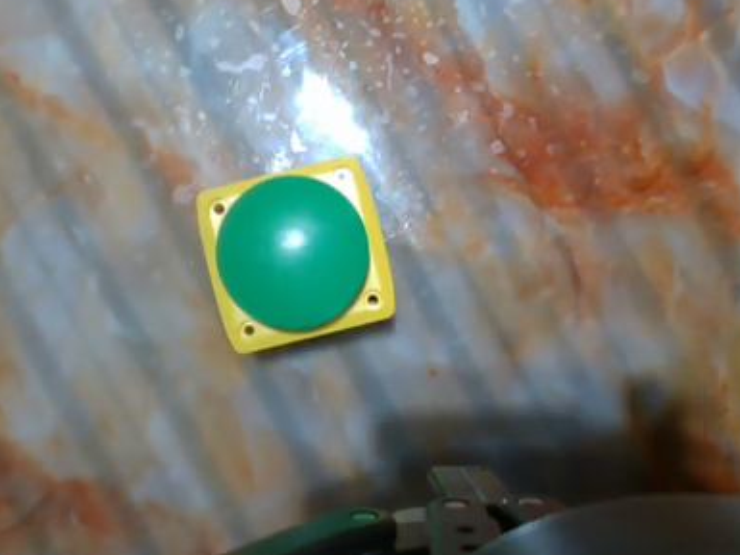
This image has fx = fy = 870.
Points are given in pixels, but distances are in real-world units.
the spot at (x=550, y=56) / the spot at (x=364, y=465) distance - 218mm.
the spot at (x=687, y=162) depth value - 429mm.
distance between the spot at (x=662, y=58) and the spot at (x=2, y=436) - 370mm.
